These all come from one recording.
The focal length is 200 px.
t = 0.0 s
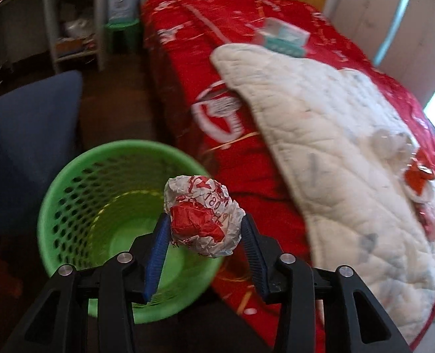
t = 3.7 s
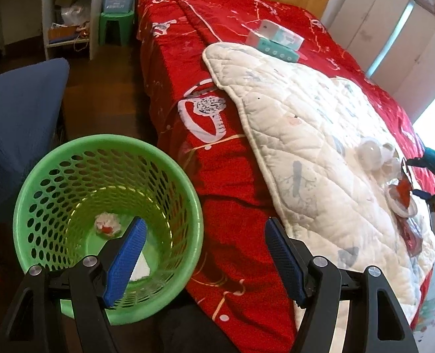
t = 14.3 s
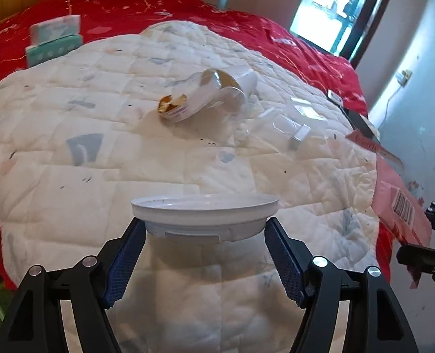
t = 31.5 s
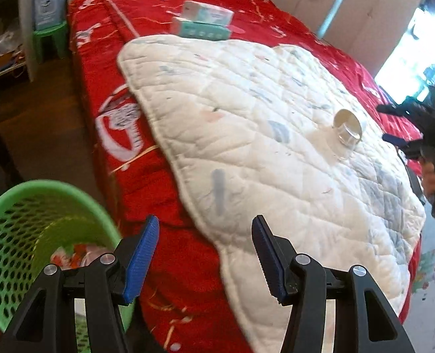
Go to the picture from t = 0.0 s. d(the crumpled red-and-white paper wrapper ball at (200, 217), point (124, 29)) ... 1.621 m
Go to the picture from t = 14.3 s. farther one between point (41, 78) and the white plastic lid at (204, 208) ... point (41, 78)
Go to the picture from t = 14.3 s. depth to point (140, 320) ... 0.110 m
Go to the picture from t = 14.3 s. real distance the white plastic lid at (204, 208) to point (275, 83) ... 0.454 m
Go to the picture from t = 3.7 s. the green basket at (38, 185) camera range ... 0.215 m
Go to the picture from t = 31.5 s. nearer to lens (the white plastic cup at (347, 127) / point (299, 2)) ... the white plastic cup at (347, 127)
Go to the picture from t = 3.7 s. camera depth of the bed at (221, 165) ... 0.317 m
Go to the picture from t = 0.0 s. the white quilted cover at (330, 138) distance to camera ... 0.270 m
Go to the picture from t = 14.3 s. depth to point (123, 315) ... 0.107 m
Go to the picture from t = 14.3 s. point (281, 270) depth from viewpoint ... 0.091 m
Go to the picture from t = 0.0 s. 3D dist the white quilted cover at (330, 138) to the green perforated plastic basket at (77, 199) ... 0.418 m
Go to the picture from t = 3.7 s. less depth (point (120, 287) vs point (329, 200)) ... point (120, 287)
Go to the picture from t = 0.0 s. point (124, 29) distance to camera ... 1.102 m
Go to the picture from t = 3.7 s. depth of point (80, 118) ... 0.809 m
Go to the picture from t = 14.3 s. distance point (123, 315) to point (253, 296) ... 0.100 m
